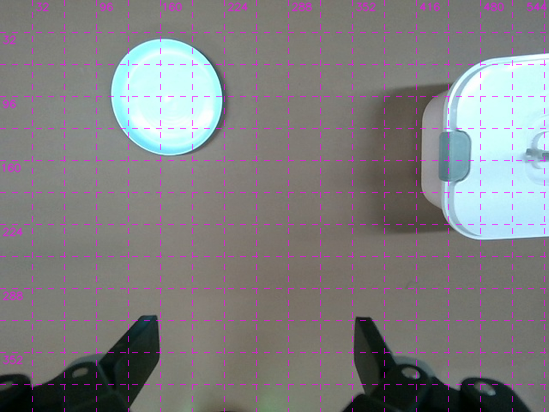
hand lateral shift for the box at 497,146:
Right 29.8 centimetres
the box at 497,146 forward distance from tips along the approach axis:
27.9 centimetres
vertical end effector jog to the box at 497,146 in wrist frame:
Up 12.1 centimetres
